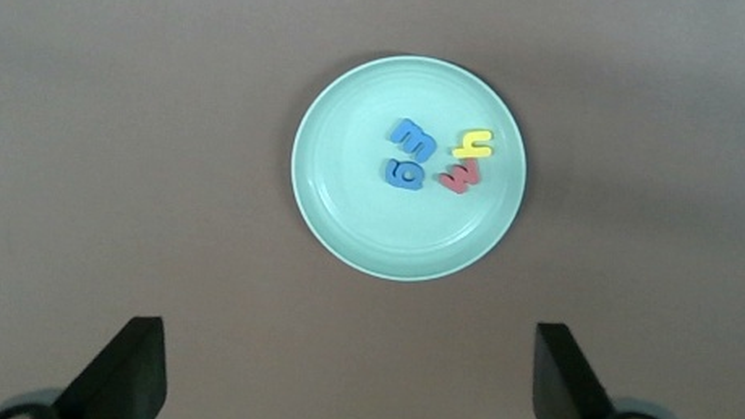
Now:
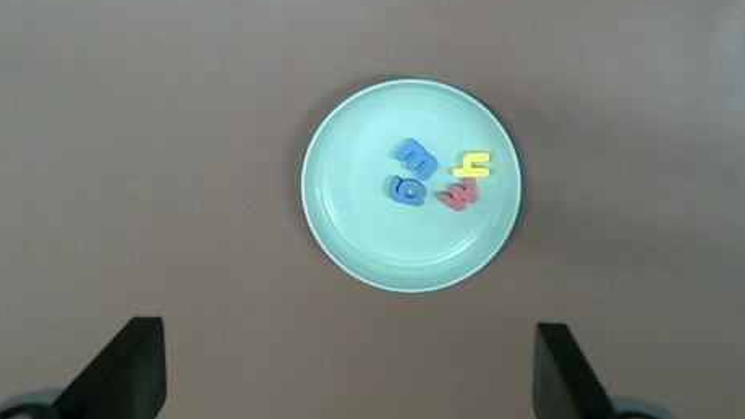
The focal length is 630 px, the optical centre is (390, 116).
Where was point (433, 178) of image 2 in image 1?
[431, 160]
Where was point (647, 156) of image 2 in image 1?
[661, 127]
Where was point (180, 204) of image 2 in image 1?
[167, 197]
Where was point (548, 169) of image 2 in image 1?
[554, 145]
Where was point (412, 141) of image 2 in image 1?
[407, 122]
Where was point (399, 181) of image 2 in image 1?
[396, 165]
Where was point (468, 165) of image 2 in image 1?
[469, 145]
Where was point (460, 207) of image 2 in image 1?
[462, 190]
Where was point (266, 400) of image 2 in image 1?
[269, 393]
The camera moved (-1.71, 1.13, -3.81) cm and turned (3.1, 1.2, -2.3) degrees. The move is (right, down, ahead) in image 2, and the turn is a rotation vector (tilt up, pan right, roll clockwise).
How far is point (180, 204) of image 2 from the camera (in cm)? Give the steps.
Same point in image 1: (167, 197)
Lens distortion: small
With the camera's turn undone = (167, 197) rotated by (-3.1, -1.2, 2.3) degrees = (146, 223)
Shift in x = 146 - 180 = -34 px
Pixels from centre = 146 - 390 = -244 px
Depth = (focal length * move right - pixels from centre * move ahead) / shift = (630 * (-1.71) - (-244) * (-3.81)) / (-34) = (-1077.3 - 929.64) / (-34) = -2006.94 / (-34) = 59.0 cm
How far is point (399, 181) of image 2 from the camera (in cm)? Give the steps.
Same point in image 1: (396, 165)
Lens distortion: small
With the camera's turn undone = (396, 165) rotated by (-3.1, -1.2, 2.3) degrees = (380, 199)
Shift in x = 380 - 399 = -19 px
Pixels from centre = 380 - 390 = -10 px
Depth = (focal length * move right - pixels from centre * move ahead) / shift = (630 * (-1.71) - (-10) * (-3.81)) / (-19) = (-1077.3 - 38.1) / (-19) = -1115.4 / (-19) = 58.7 cm
